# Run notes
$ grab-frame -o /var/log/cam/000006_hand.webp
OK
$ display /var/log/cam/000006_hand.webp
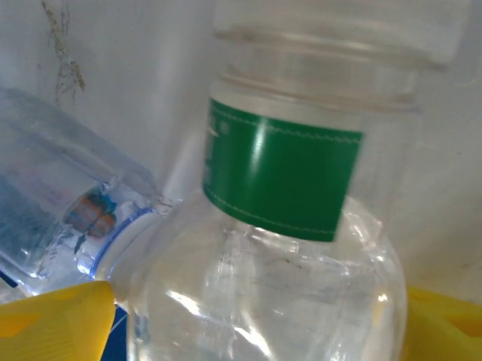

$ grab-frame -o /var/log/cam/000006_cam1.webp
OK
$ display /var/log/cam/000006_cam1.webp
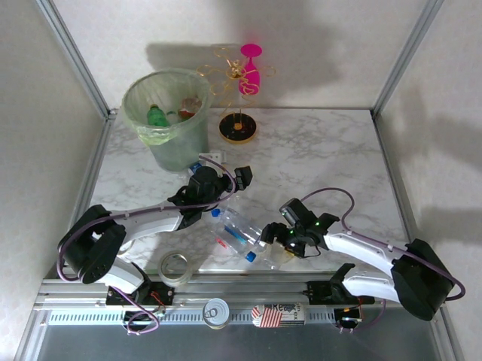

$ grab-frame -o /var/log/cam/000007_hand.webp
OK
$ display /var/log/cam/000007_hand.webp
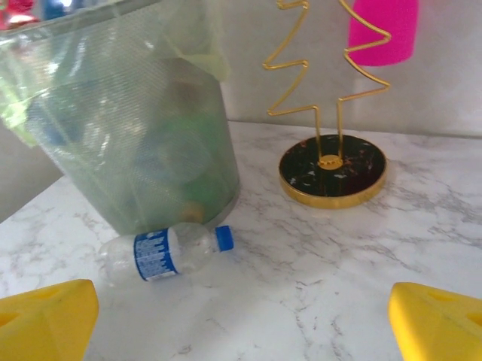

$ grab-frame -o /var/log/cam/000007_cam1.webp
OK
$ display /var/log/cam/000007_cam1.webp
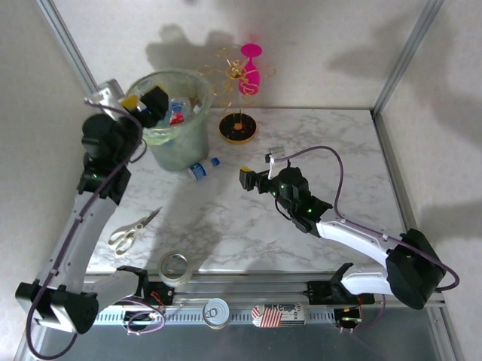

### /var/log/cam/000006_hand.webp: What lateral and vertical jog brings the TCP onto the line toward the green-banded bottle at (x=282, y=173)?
Right by 0.9 centimeters, then up by 4.4 centimeters

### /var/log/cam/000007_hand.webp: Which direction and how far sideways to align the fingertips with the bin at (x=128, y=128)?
Left by 11.0 centimeters

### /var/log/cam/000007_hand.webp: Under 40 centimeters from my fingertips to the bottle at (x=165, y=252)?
Yes

